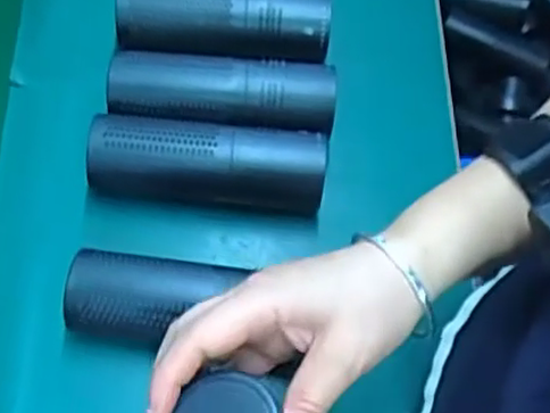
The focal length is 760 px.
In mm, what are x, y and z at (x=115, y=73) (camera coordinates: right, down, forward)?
(-116, -96, 551)

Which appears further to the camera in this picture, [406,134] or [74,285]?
[406,134]

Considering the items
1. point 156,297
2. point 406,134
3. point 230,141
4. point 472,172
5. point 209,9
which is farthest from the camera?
point 406,134

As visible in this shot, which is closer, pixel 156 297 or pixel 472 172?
pixel 472 172

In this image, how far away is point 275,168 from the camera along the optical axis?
52.5 centimetres

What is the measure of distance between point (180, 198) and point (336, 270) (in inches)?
8.48

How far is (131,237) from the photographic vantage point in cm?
55.4

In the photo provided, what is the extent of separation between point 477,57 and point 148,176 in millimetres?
778

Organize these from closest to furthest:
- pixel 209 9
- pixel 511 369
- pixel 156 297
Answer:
pixel 511 369, pixel 156 297, pixel 209 9

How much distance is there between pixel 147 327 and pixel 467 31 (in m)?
0.843

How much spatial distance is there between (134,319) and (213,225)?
0.341ft

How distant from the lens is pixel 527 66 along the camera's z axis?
1173mm

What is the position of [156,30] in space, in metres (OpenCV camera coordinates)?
(-0.090, -0.134, 0.578)

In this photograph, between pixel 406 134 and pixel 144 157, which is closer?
pixel 144 157

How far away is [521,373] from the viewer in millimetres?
330

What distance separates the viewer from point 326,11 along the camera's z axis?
1.916ft

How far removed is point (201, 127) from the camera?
1.752ft

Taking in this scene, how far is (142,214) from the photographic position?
55.7cm

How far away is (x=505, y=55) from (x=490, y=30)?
0.045 metres

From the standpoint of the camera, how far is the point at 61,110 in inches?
22.79

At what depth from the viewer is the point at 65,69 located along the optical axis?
59.2 centimetres

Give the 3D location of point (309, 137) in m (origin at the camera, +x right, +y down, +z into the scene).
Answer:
(0.024, -0.048, 0.531)

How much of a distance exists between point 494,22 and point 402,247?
910 millimetres
